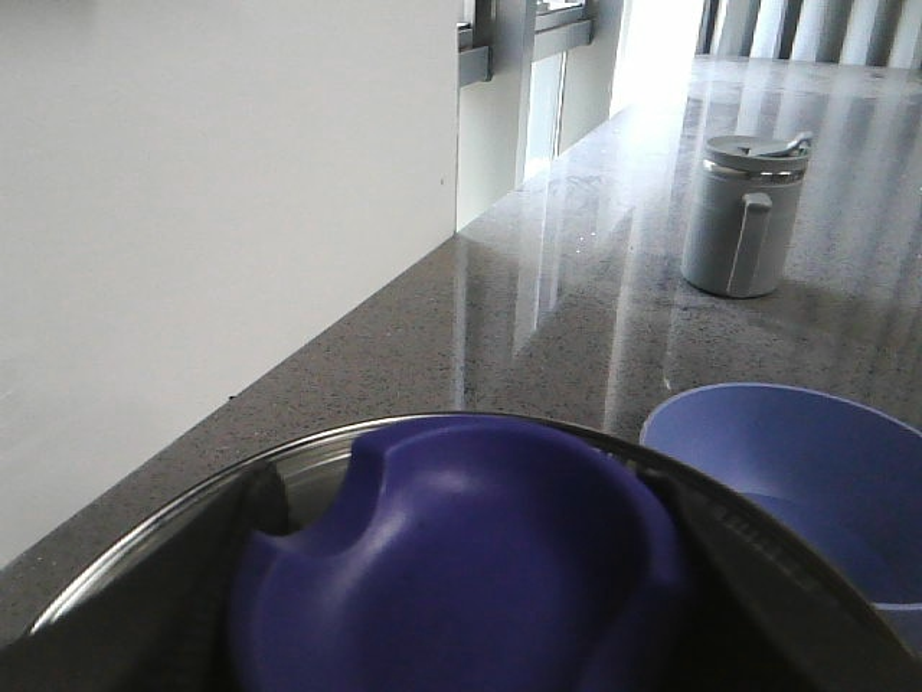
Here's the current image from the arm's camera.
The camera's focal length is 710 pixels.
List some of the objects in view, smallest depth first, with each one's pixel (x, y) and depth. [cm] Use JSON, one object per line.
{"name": "blue bowl", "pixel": [451, 554], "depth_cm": 10.4}
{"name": "blue bowl", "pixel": [843, 475], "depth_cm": 36.8}
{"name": "silver metal mug", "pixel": [748, 189], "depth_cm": 58.1}

